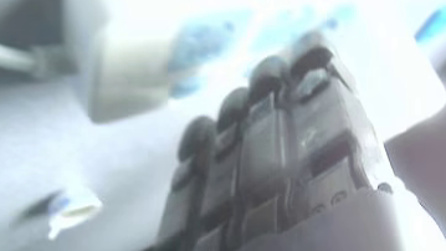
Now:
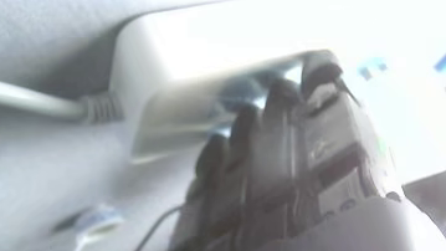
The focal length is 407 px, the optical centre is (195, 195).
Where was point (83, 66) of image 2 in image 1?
[32, 14]
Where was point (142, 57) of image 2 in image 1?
out of view
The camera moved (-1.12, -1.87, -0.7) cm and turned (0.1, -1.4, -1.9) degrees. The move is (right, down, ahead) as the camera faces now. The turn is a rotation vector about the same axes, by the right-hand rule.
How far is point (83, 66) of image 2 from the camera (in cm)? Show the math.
Same point in image 1: (32, 14)
Lens distortion: small
Without the rotation = (32, 14) rotated by (-0.1, 1.4, 1.9) degrees = (50, 11)
Shift in y = 11 − 66 = -55 px
Pixels from centre = 11 − 195 = -184 px
Depth = (focal length × move down − pixels from centre × move ahead) ÷ shift = (407 × (-1.87) − (-184) × (-0.7)) ÷ (-55) = (-761.09 − 128.8) ÷ (-55) = -889.89 ÷ (-55) = 16.2 cm
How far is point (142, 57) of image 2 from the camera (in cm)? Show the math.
Same point in image 1: out of view, so can't triangulate
Depth ≈ 14.7 cm
